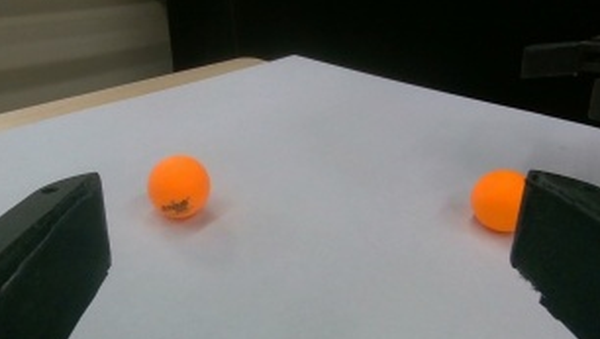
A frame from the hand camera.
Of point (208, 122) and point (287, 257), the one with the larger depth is point (208, 122).
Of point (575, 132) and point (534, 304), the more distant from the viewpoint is point (575, 132).
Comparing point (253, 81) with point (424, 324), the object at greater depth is point (253, 81).
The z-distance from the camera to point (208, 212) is 287 mm.
